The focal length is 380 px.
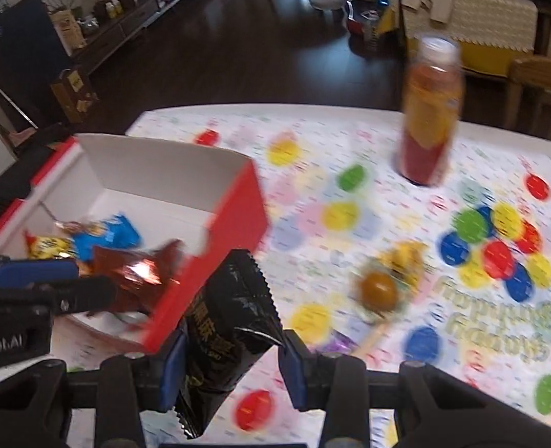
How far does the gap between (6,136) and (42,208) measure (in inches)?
82.27

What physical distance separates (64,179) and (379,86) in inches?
71.89

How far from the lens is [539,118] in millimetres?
759

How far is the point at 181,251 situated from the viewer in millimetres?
385

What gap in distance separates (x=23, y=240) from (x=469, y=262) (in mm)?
544

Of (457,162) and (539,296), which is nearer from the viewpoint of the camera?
(539,296)

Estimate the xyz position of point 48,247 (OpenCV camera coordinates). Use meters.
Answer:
(-0.264, 0.025, 0.390)

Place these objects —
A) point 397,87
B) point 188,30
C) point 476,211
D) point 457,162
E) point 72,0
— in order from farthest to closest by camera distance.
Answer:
point 188,30 > point 72,0 > point 397,87 > point 457,162 > point 476,211

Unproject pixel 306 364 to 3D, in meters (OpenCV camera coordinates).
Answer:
(0.009, 0.039, 0.103)

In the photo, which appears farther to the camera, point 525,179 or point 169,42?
point 169,42

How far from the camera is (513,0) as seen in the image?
1.32 m

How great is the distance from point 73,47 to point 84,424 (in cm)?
257.3

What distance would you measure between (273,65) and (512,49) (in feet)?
4.60

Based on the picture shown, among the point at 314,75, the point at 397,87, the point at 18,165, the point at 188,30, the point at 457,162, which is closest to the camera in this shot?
the point at 457,162

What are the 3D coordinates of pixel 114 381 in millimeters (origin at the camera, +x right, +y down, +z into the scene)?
(-37, 36, 77)

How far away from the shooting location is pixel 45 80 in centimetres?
193.1

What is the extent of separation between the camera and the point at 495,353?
321 millimetres

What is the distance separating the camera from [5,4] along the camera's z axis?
5.283 feet

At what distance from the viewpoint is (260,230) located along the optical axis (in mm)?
428

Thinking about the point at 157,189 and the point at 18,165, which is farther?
the point at 18,165

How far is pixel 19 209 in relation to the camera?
0.40m

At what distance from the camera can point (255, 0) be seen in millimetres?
3151

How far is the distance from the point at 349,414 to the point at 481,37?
2.02 meters
